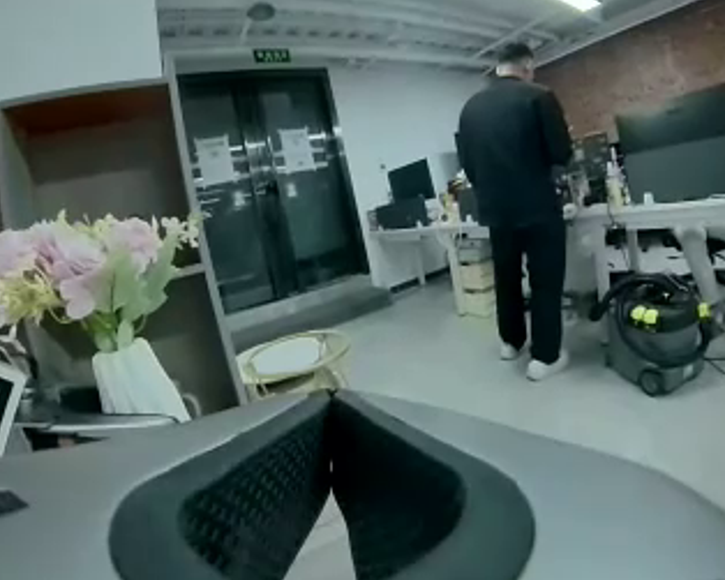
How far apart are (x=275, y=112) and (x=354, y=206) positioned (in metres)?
1.277

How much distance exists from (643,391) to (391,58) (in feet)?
12.543

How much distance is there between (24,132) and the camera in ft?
1.161

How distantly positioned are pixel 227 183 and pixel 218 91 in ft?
3.041

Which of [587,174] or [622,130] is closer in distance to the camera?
[622,130]

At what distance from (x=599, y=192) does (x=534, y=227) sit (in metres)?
0.689

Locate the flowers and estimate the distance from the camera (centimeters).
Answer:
(79, 264), 19.0 centimeters

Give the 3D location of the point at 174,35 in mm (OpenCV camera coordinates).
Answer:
(-1609, -2131, 2226)

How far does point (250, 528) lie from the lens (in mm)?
77

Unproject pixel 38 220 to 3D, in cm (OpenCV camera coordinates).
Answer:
(-50.6, -8.9, 40.9)

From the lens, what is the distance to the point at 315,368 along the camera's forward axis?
112.4 centimetres

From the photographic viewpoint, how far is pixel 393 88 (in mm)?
3655

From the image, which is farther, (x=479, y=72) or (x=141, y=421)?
(x=479, y=72)

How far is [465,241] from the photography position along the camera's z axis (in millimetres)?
2752

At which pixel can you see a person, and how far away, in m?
(518, 218), 1.525 m

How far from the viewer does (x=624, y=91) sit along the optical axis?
3.417 metres

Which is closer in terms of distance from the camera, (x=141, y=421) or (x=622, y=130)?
(x=141, y=421)

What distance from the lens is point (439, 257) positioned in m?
4.145

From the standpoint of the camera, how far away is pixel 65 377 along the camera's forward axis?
0.430 meters
